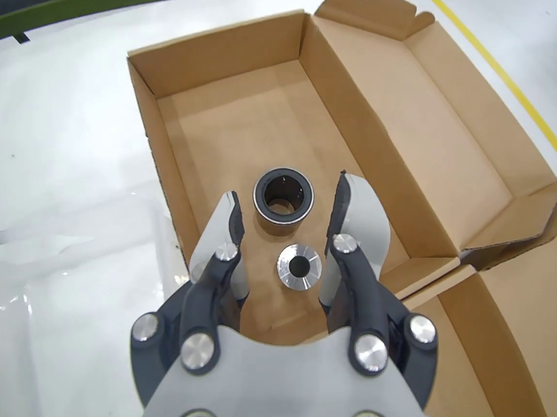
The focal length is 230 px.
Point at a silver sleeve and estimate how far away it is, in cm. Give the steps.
Pixel: (285, 269)
Edges: (299, 244), (299, 290)
Span in the image = 290 - 244 = 46 px
Real span ≈ 3.8 cm
Depth = focal length * real span / span in the image = 230 * 3.8 / 46 = 19.0 cm
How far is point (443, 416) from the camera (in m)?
0.207
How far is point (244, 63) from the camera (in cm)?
29.9
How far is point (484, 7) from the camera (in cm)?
147.9
